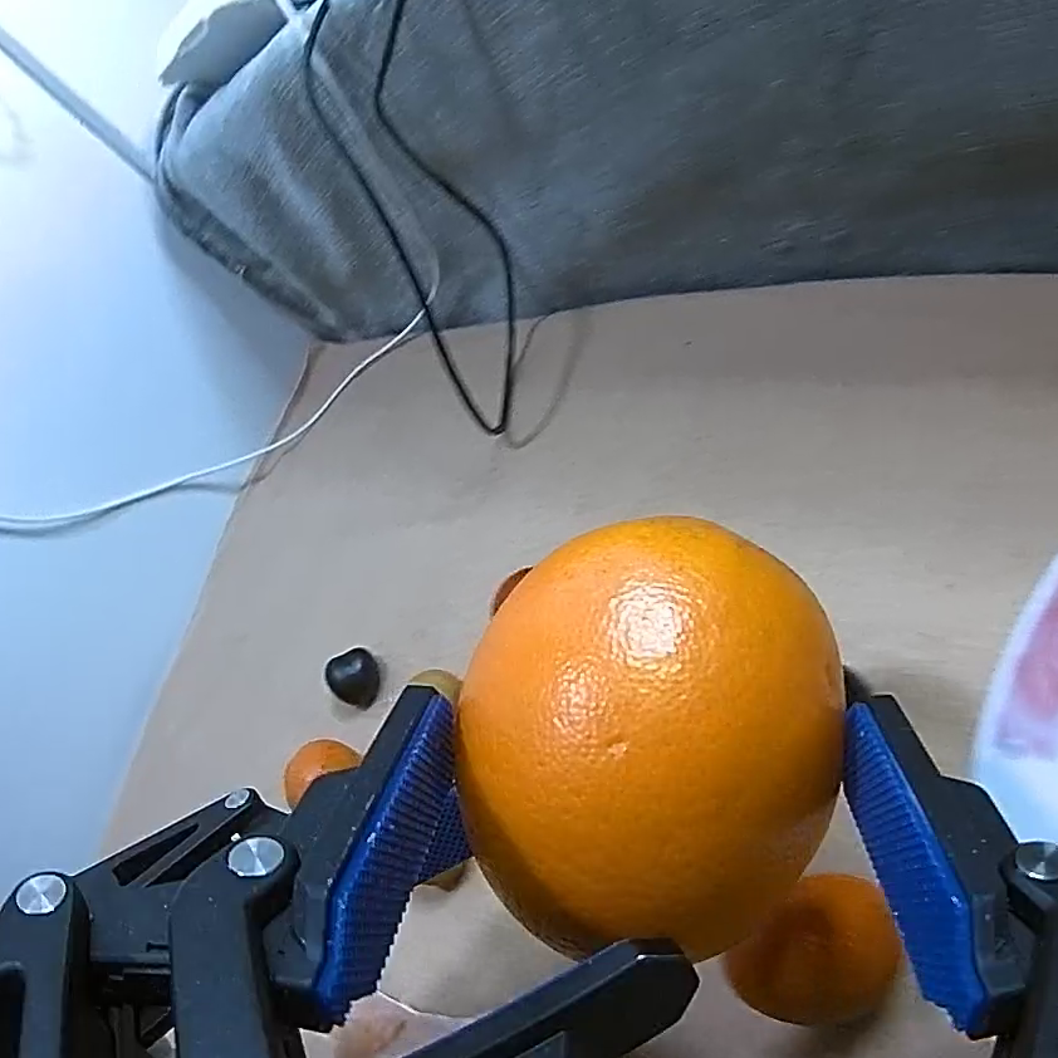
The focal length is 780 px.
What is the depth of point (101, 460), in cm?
39.2
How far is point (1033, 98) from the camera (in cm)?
16.8
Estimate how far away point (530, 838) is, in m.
0.10
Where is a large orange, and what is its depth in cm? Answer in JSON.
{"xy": [650, 705], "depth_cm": 9.4}
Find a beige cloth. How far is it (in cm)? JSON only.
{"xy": [916, 439], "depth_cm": 22.2}
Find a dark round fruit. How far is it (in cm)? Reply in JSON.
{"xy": [357, 671], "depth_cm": 29.8}
